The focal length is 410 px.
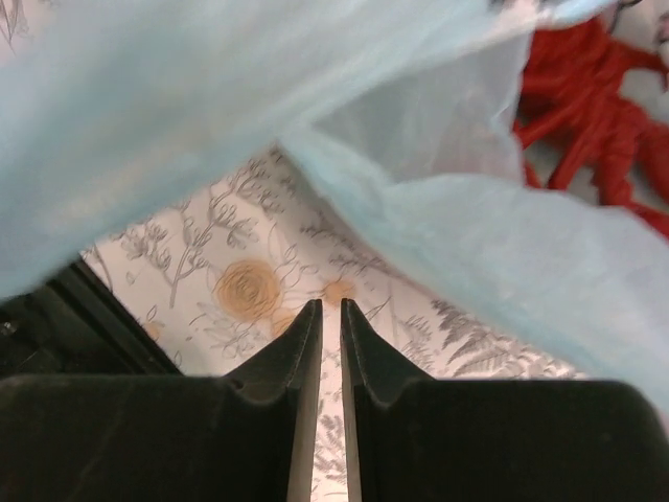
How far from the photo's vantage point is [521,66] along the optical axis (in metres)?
0.194

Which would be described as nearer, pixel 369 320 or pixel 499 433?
pixel 499 433

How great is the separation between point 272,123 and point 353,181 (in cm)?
5.4

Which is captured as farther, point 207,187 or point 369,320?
point 207,187

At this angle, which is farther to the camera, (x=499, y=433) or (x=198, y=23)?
(x=198, y=23)

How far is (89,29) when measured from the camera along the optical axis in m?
0.203

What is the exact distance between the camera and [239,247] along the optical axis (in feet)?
0.803

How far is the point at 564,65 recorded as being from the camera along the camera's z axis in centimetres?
19.6

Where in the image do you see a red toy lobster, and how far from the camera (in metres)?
(596, 116), 0.207 metres

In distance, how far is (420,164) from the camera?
0.217 metres

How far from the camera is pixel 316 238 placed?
0.252 meters

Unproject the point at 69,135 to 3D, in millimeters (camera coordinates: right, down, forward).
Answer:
(-142, -64, 218)

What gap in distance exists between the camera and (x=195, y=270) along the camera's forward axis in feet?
0.798

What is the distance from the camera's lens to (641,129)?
0.741ft

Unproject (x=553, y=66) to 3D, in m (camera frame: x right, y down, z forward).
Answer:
(0.105, -0.091, 0.196)

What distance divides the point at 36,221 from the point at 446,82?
9.13 inches

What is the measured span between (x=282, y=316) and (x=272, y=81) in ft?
0.450

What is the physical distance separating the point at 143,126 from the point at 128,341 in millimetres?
126
